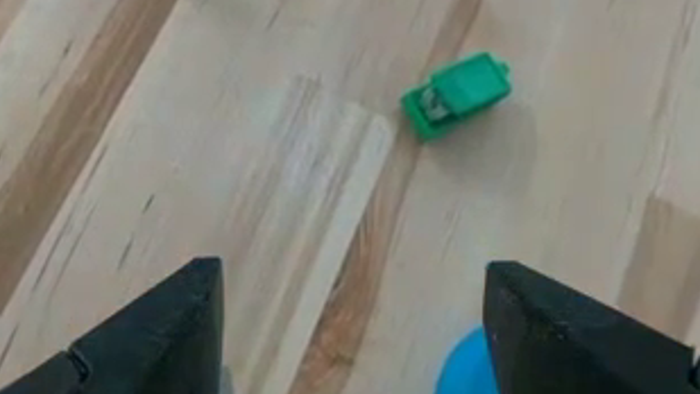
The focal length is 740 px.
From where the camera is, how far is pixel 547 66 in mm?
282

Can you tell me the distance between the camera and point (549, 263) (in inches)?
10.33

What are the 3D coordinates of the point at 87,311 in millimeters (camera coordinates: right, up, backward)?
(-81, -35, -219)

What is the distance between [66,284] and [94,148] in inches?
1.75

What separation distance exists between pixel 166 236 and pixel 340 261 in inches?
2.26

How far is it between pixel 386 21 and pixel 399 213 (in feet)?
0.24

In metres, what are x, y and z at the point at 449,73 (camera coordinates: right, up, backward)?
(0.033, 0.042, -0.249)

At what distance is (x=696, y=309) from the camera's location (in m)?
0.27

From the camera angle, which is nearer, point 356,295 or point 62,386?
point 62,386

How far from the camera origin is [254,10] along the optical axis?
25.7cm

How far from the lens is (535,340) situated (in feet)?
0.29

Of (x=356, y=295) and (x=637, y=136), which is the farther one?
(x=637, y=136)

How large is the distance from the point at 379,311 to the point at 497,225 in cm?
5.3

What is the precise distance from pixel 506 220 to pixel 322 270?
0.224 ft

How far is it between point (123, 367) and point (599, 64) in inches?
10.09

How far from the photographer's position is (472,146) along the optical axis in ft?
0.87

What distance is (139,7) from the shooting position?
0.25 meters

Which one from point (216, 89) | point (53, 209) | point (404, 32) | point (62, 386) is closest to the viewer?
point (62, 386)

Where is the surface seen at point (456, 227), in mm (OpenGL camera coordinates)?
(36, -10, -257)

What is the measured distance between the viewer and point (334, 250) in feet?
0.80

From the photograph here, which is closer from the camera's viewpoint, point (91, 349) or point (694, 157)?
point (91, 349)

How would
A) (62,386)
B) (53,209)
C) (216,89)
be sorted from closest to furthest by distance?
1. (62,386)
2. (53,209)
3. (216,89)

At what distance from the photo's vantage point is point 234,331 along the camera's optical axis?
22.9cm
